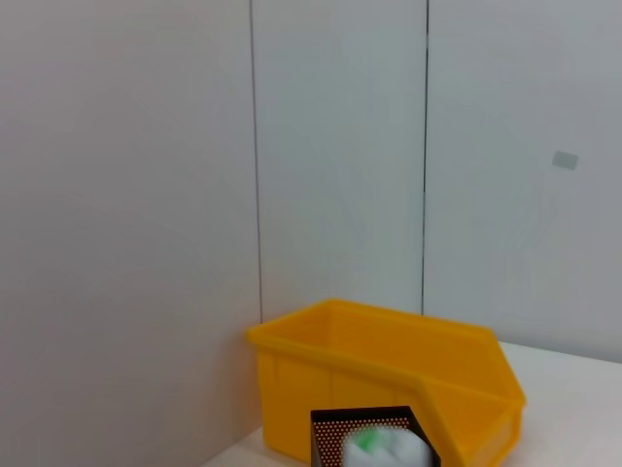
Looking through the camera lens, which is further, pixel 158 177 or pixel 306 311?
pixel 306 311

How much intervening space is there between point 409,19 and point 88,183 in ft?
1.899

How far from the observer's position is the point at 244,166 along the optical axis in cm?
56.9

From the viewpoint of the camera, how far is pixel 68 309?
0.422m

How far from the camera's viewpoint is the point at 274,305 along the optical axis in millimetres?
626

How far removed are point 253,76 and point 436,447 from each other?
36.8cm

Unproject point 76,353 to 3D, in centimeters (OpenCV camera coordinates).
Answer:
(-16.4, 8.4, 43.0)

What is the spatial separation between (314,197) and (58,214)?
0.321 meters

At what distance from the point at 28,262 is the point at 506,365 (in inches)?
16.10

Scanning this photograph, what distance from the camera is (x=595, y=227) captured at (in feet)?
2.631

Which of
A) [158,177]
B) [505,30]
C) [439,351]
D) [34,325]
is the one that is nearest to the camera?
[34,325]

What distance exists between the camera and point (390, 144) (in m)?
0.824

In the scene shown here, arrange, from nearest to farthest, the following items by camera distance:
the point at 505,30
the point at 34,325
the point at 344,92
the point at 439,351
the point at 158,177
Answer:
the point at 34,325 → the point at 158,177 → the point at 439,351 → the point at 344,92 → the point at 505,30

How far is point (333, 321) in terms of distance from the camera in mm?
644

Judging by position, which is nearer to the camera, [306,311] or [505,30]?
[306,311]

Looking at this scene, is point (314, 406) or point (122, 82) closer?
point (122, 82)

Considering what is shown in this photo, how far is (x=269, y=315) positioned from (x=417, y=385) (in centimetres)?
21.3

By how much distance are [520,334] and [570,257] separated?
0.134 metres

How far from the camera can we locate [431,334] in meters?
0.574

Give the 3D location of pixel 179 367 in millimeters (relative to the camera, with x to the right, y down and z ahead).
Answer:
(-109, 113, 515)

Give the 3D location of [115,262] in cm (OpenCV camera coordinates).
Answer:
(-14.4, 2.0, 45.1)

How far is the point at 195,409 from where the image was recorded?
536 millimetres

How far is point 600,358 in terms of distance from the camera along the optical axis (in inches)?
32.29
